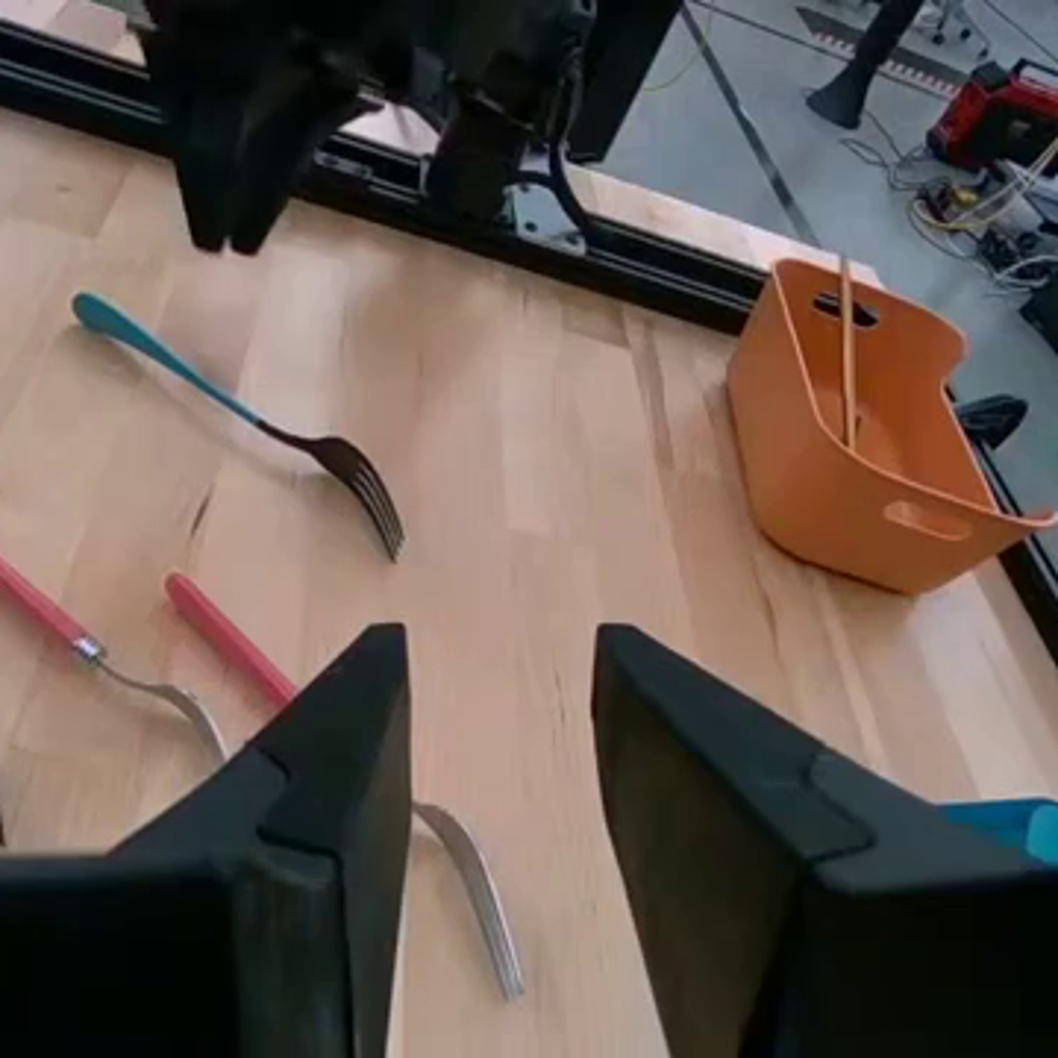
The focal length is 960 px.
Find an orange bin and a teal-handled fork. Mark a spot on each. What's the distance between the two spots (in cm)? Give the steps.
Orange bin: pixel (874, 504), depth ~ 47.6 cm
Teal-handled fork: pixel (339, 456), depth ~ 44.1 cm
Difference in the image plane ~ 26.6 cm
Depth difference = 47.6 - 44.1 = 3.5 cm
Total distance = sqrt(difference in the image plane**2 + depth difference**2) = sqrt(26.6**2 + 3.5**2) = 26.8 cm
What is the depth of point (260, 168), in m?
0.365
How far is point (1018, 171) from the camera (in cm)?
387.1
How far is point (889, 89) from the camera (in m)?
4.789
